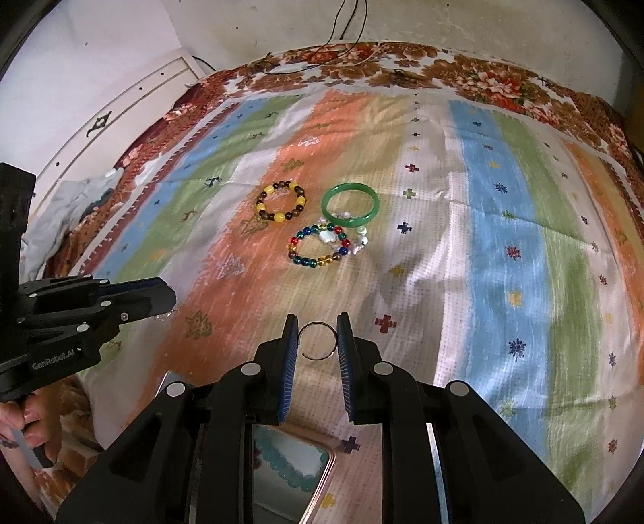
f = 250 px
<question>Checking: how far is the point at [232, 106] from my camera right now?</question>
<answer>0.636 m from the camera.</answer>
<question>farther from camera: the point at [343, 254] or the point at [237, 115]?</question>
<answer>The point at [237, 115], by depth.</answer>
<question>How far does the point at [270, 274] lie from the point of view of this shot?</question>
<answer>The camera is 0.274 m from the point at [270, 274].</answer>
<question>Let me know the depth of the point at [188, 339].</question>
<answer>0.241 m from the camera.</answer>
<question>Do you think the point at [395, 62] or the point at [410, 183] is closer to the camera?</question>
<answer>The point at [410, 183] is nearer the lens.</answer>
